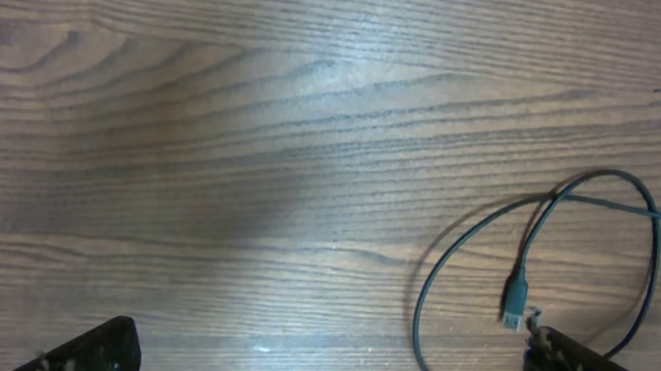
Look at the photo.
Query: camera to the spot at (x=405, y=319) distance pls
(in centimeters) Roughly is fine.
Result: 31 cm
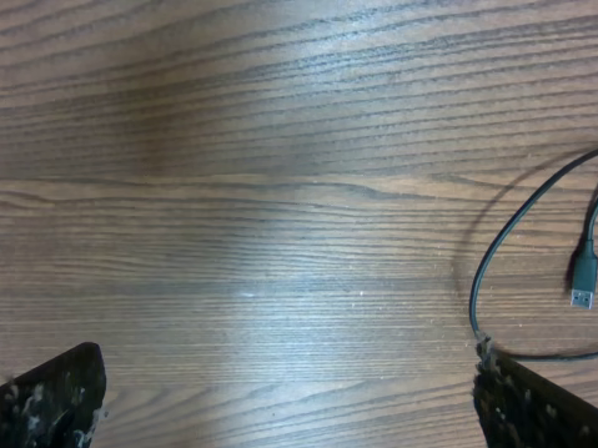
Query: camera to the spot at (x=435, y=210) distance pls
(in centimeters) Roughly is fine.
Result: 26 cm
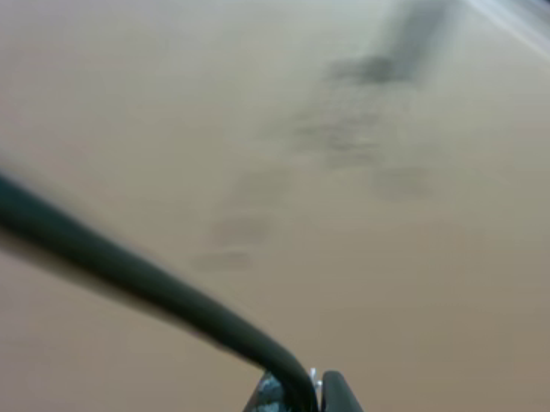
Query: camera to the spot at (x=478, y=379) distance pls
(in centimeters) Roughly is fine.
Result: 36 cm
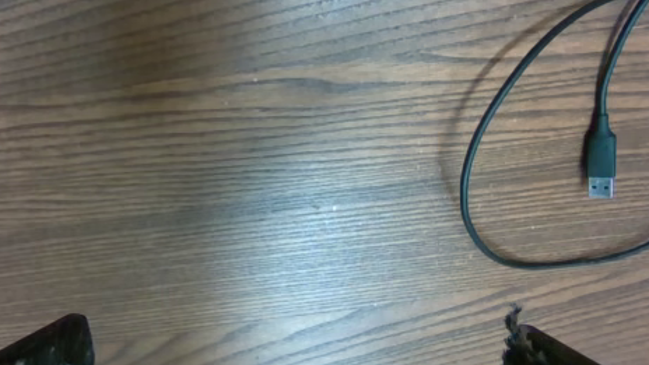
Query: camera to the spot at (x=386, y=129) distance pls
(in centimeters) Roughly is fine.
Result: 25 cm
